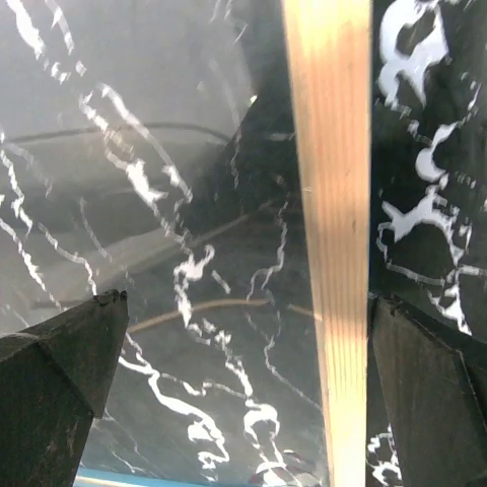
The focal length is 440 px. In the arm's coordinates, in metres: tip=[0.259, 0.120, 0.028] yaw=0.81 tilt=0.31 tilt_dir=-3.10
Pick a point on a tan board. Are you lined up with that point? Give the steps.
Tan board: pixel (329, 24)
Going straight down, the gripper lands at: (257, 267)
Offset right in the picture ≈ 0.020 m
Offset up in the picture ≈ 0.084 m
Picture right, in the arm's axes = (cos(yaw), sin(yaw)) = (cos(0.81), sin(0.81)) = (0.689, 0.724)
Picture up, in the arm's axes = (-sin(yaw), cos(yaw)) = (-0.724, 0.689)
Move = offset right · picture right + offset up · picture up = 0.020 · (0.689, 0.724) + 0.084 · (-0.724, 0.689) = (-0.047, 0.072) m
New position = tip + move = (0.259, 0.120) + (-0.047, 0.072) = (0.212, 0.192) m
Distance to move = √((-0.047)² + 0.072²) = 0.086 m
Lined up (within 0.02 m)? 0.086 ≥ 0.02, so no
